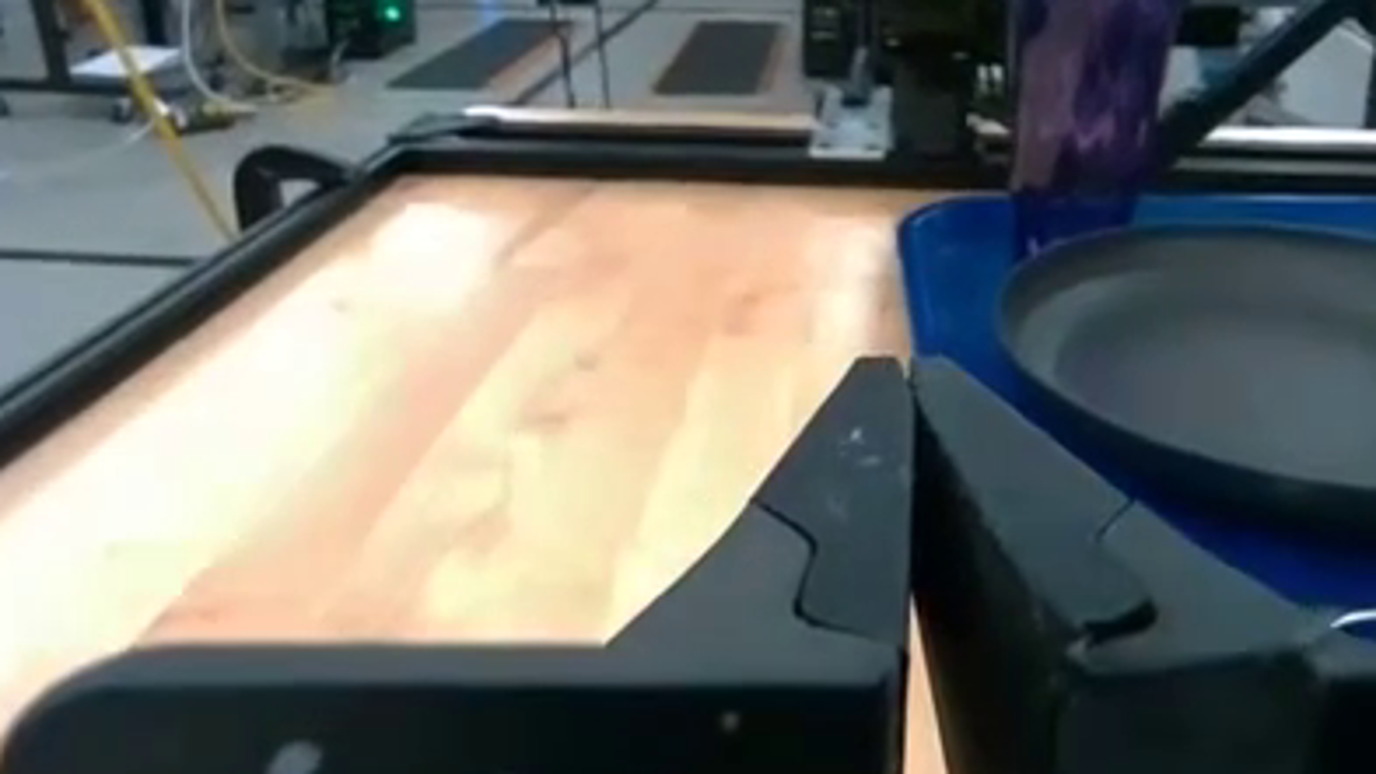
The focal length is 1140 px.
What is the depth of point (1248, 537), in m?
0.384
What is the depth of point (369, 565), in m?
0.381
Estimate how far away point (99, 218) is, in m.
3.256
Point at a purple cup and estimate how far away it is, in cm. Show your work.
Position in the image: (1090, 22)
Endpoints: (1018, 113), (1158, 116)
Size in pixels = √((1158 - 1018)² + (116 - 113)²) = 140 px
Actual size ≈ 7.0 cm
Depth = focal length · actual size / size in pixels = 1140 · 7.0 / 140 = 57.0 cm
